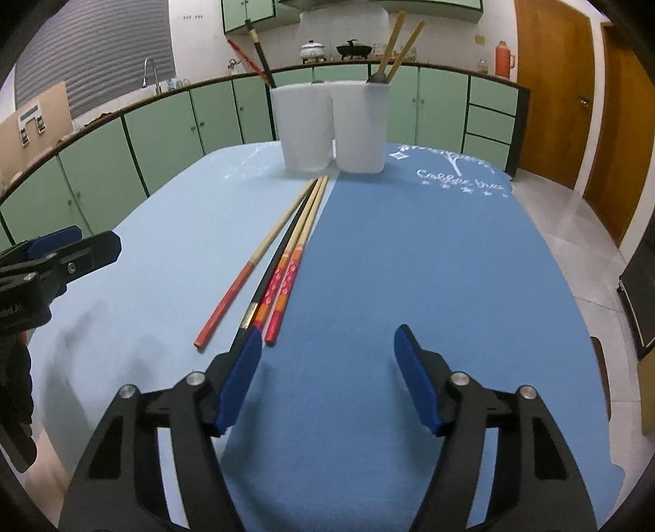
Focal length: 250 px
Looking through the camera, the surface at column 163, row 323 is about 16 centimetres away.
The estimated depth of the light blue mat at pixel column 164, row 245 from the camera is 23 centimetres.
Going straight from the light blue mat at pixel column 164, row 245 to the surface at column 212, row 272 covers 9 centimetres.
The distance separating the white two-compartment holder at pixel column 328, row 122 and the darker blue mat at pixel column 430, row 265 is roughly 22 centimetres.
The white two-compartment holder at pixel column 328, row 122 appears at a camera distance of 28 centimetres.
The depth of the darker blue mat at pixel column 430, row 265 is 18 centimetres.
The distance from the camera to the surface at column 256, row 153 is 41 centimetres.
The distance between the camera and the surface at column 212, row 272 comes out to 19 centimetres.
